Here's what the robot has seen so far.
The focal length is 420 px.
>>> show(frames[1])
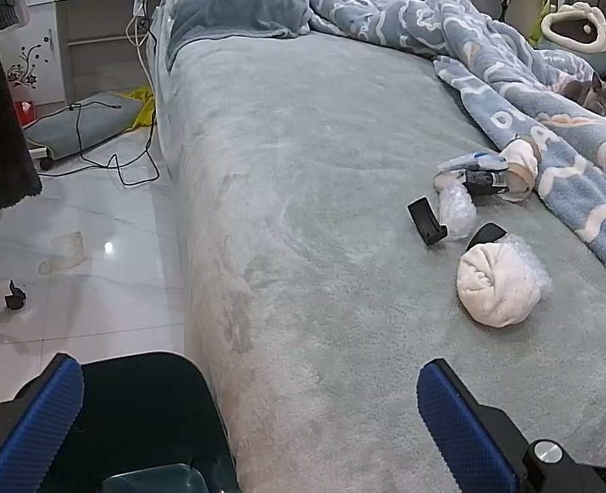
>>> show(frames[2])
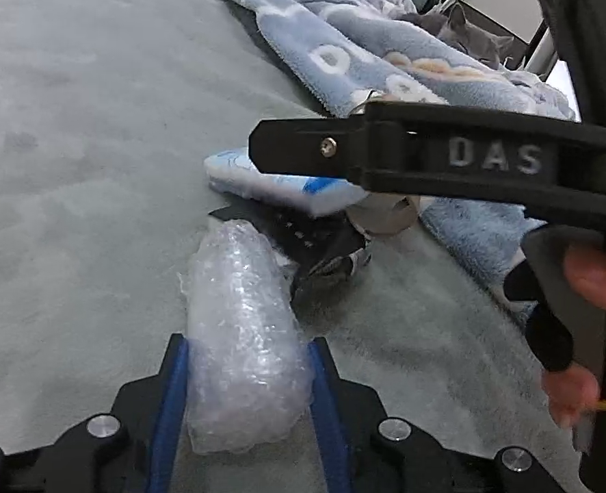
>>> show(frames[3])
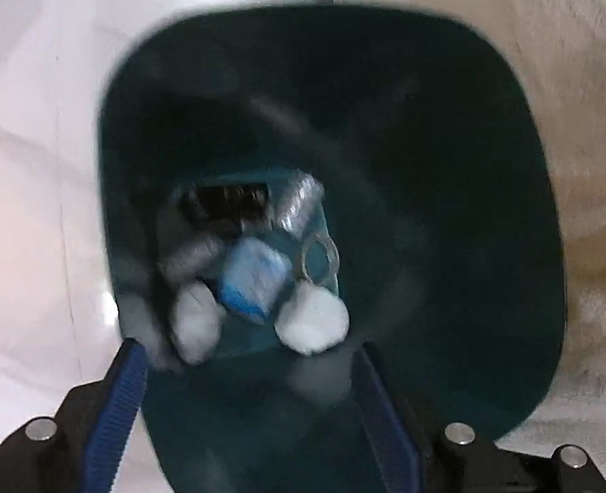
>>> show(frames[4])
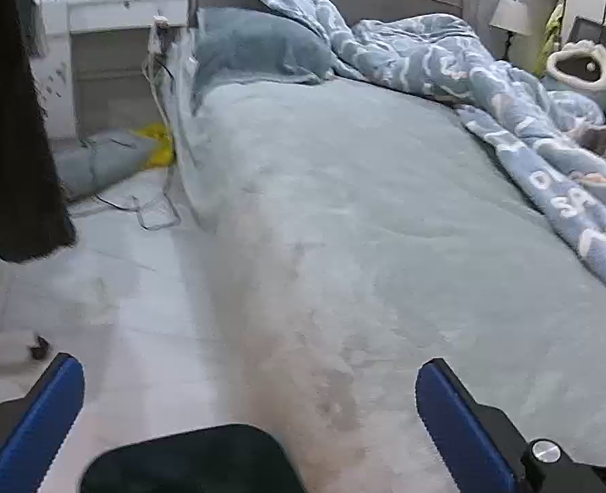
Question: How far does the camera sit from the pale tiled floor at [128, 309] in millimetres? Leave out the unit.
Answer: 914

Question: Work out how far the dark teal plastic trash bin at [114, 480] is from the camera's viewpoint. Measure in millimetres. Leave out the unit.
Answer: 368

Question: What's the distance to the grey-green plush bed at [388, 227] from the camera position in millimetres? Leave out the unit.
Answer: 495

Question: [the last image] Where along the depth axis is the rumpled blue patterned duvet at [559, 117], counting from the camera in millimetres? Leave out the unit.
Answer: 1033

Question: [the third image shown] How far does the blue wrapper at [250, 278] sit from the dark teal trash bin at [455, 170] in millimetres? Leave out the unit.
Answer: 218

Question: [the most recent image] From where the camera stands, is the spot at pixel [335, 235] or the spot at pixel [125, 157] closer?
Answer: spot at pixel [335, 235]

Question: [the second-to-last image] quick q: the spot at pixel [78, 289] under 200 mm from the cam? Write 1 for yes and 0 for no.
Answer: 0

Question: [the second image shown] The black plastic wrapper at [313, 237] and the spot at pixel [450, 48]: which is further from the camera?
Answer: spot at pixel [450, 48]

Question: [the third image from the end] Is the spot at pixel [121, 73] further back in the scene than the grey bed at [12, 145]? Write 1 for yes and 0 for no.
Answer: 1

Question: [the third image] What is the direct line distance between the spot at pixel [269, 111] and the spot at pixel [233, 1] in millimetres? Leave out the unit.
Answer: 283

